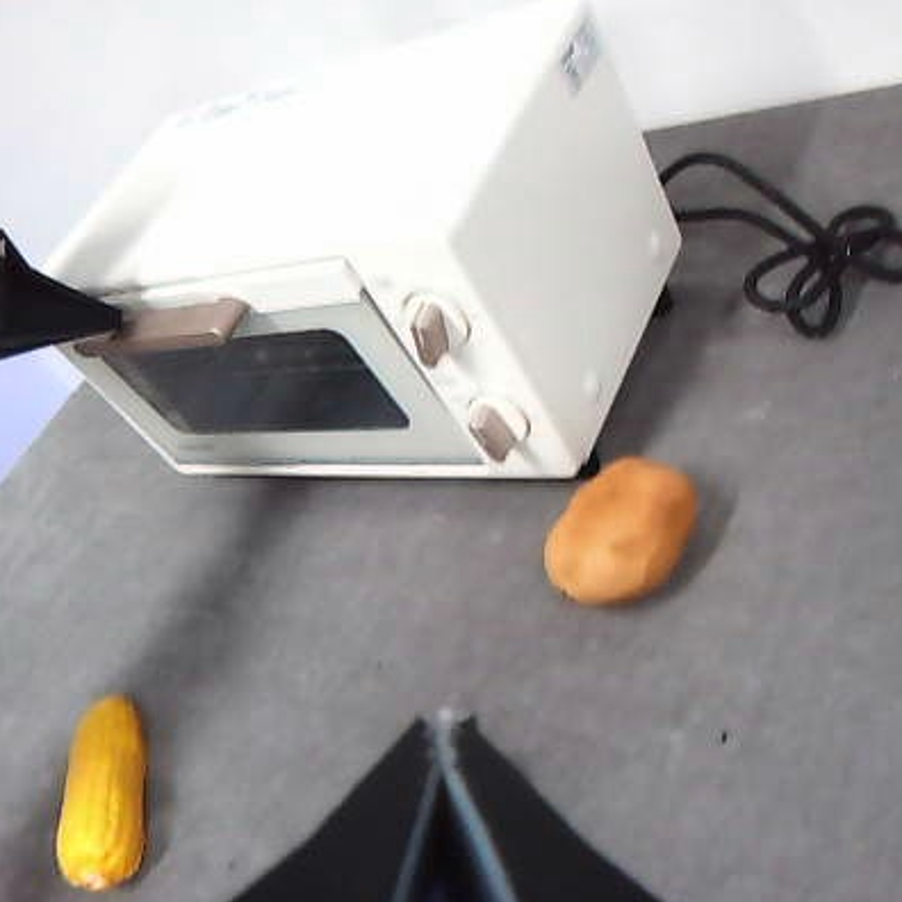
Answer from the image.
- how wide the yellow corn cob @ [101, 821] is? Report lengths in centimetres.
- 4.5 cm
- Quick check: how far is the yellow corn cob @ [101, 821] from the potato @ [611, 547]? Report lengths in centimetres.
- 32.7 cm
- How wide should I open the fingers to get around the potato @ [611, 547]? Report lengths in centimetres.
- 6.3 cm
